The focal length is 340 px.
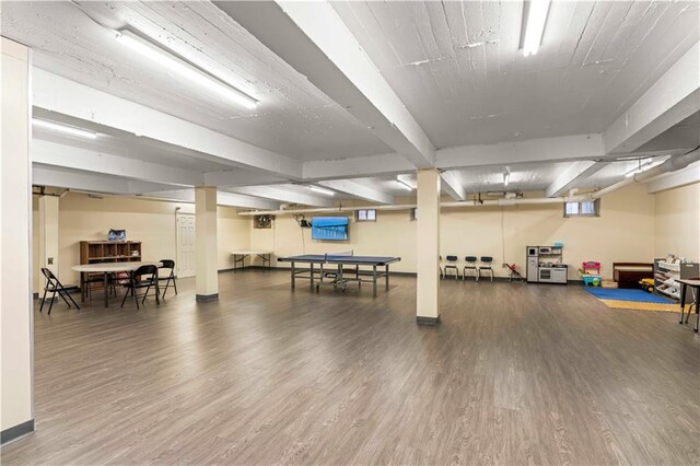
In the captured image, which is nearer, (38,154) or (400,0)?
(400,0)

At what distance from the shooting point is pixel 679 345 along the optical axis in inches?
173

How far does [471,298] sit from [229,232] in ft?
32.2

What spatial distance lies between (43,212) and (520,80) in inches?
386

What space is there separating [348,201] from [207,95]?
9.56 m

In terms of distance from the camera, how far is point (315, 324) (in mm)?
5508

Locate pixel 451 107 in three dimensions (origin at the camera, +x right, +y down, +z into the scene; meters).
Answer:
(1.12, -1.39, 3.71)

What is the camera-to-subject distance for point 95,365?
3.75 m

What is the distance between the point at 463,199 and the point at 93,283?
1050cm

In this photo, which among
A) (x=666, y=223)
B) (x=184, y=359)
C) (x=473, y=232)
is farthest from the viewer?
(x=473, y=232)

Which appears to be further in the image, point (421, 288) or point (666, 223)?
point (666, 223)

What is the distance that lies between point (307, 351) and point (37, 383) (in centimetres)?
269

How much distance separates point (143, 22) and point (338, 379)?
132 inches

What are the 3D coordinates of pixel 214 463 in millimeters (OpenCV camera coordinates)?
(-860, 1466, 2135)

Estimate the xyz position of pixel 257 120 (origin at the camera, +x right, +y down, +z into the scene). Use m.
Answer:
(-1.14, -1.38, 4.12)

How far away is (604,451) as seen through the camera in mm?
2240

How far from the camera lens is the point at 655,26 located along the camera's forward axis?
7.48ft

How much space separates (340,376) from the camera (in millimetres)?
3463

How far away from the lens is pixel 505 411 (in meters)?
2.75

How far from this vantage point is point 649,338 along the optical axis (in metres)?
4.67

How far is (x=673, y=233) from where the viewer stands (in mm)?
8133

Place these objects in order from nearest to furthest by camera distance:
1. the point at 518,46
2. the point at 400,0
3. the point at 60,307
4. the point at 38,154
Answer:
the point at 400,0
the point at 518,46
the point at 38,154
the point at 60,307

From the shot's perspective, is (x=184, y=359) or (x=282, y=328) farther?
(x=282, y=328)
